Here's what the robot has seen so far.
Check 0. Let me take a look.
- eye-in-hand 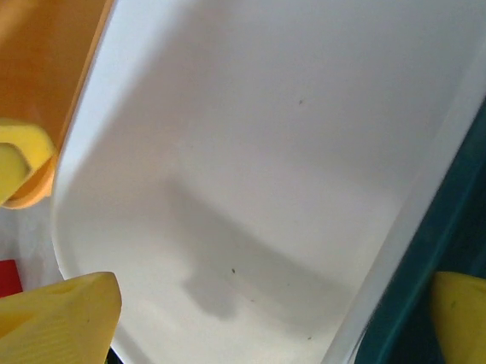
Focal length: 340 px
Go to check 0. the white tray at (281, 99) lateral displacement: right: 0.5 cm
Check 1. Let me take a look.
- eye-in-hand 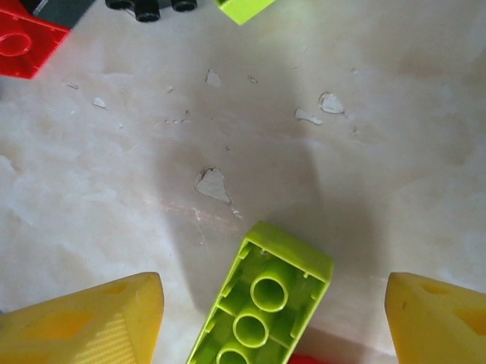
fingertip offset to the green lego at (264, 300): left: 0.3 cm / down: 2.2 cm / forward: 1.6 cm
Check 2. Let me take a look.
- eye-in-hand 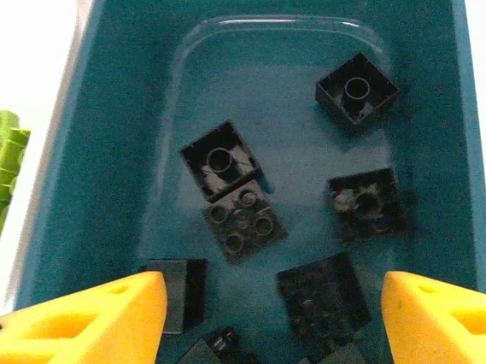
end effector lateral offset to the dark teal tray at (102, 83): left: 8.1 cm
